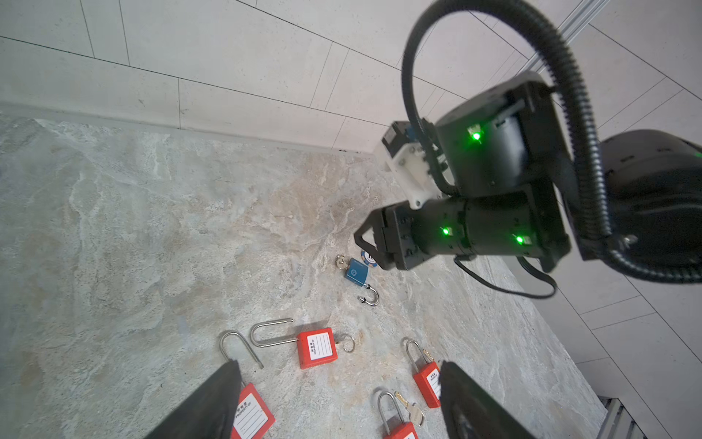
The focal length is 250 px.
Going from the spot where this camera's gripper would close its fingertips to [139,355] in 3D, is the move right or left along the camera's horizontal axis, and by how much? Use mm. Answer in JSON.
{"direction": "left", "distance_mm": 204}

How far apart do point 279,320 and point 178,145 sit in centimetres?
32.0

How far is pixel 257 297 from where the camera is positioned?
335mm

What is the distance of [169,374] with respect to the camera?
25.4 cm

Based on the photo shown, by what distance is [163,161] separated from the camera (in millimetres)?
383

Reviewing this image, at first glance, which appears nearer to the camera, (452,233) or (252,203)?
(452,233)

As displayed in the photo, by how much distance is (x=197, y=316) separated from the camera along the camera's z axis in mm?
292

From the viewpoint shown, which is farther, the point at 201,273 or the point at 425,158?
the point at 201,273

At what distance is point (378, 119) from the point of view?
62.8cm

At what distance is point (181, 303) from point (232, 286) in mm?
59

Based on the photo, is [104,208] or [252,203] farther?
[252,203]

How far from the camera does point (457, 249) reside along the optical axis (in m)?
0.235

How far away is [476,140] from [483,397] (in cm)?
14.8

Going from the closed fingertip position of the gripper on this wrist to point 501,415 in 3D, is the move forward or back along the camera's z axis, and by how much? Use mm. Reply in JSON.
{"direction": "back", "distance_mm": 28}

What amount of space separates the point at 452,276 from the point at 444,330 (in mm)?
138

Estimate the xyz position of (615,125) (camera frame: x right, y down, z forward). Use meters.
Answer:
(0.629, -0.228, 0.557)

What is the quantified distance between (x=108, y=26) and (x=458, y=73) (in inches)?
26.21

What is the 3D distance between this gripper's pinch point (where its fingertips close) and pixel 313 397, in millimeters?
249

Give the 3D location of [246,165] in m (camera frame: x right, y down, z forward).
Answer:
(-0.171, -0.117, 0.454)

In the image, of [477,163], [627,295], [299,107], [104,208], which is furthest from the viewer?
[627,295]

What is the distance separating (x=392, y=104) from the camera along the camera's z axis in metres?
0.604

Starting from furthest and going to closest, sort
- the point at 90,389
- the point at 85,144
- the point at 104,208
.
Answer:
1. the point at 85,144
2. the point at 104,208
3. the point at 90,389

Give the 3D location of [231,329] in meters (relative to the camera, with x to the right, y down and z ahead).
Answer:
(-0.131, 0.110, 0.301)

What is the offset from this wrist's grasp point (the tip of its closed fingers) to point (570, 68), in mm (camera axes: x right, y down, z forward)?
(108, -122, 19)

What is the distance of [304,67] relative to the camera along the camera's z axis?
1.505 feet

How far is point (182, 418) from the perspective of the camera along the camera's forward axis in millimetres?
65

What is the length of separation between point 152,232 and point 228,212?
0.100 metres
